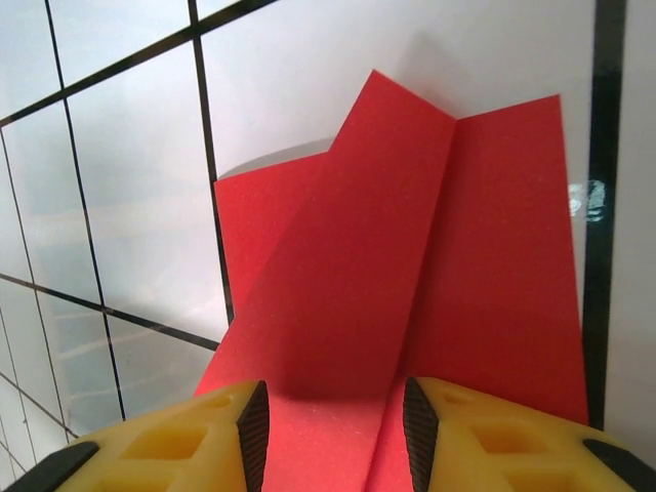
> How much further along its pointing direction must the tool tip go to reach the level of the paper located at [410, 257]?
Roughly 0.7 cm
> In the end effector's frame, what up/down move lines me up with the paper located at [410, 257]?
Up 3.3 cm
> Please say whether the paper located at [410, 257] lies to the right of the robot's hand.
Yes
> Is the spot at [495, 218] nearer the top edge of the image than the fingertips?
Yes
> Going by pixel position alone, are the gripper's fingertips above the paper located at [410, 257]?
No
